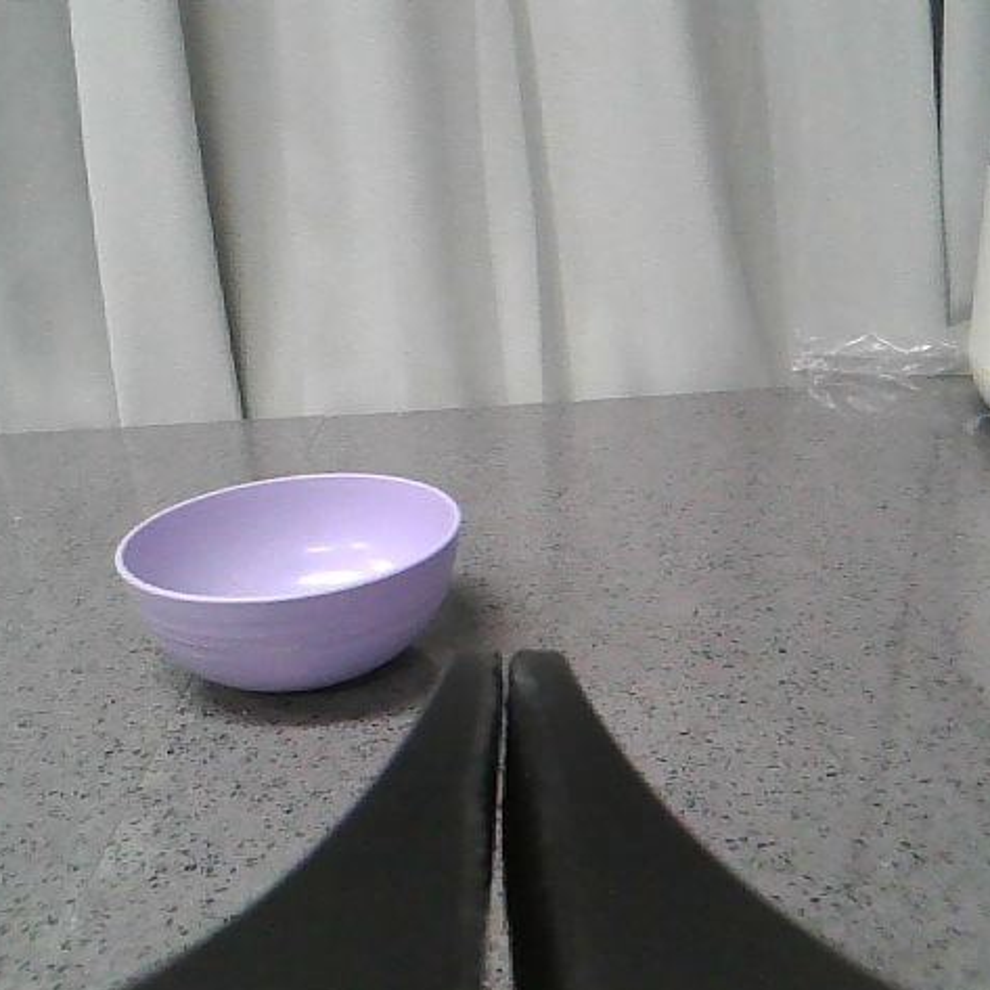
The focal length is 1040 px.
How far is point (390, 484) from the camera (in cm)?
46.4
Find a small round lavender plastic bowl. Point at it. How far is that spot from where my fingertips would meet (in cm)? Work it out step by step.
Where the fingertips would meet: pixel (507, 727), depth ≈ 12.0 cm
Small round lavender plastic bowl: pixel (310, 538), depth ≈ 47.0 cm
Ahead = object depth − fingertip depth = 47.0 − 12.0 = 35.0 cm
Right of the fingertips ≈ -8.9 cm
Down from the fingertips ≈ 0.2 cm
Total distance = √(ahead² + right² + down²) = √(35.0² + (-8.9)² + 0.2²) = 36.1 cm
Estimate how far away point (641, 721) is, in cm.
37.1
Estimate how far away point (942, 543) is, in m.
0.508
